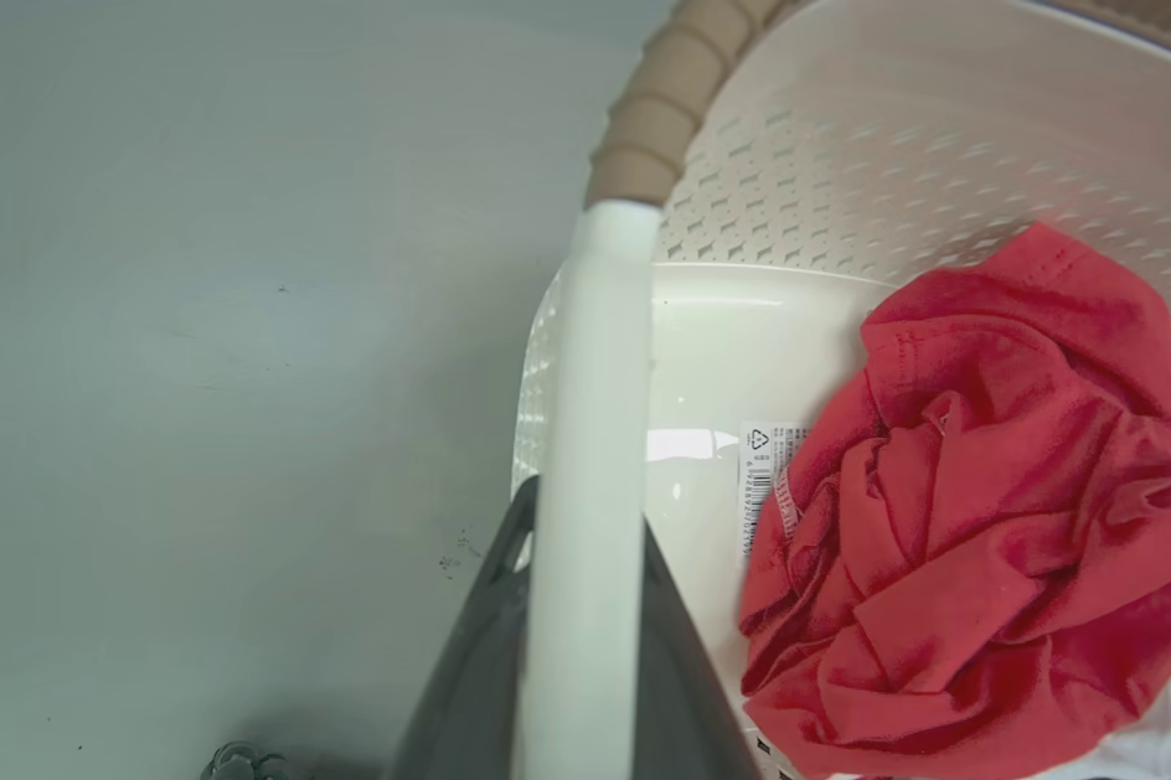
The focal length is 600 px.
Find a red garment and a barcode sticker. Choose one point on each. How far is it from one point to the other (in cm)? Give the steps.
Red garment: pixel (984, 597), depth ~ 16.4 cm
Barcode sticker: pixel (769, 438), depth ~ 21.7 cm
Offset across the image ~ 6.4 cm
Depth offset = 21.7 - 16.4 = 5.3 cm
Distance = sqrt(offset across the image**2 + depth offset**2) = sqrt(6.4**2 + 5.3**2) = 8.3 cm
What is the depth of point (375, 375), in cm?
35.7
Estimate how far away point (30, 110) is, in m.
0.287
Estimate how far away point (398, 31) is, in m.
0.337
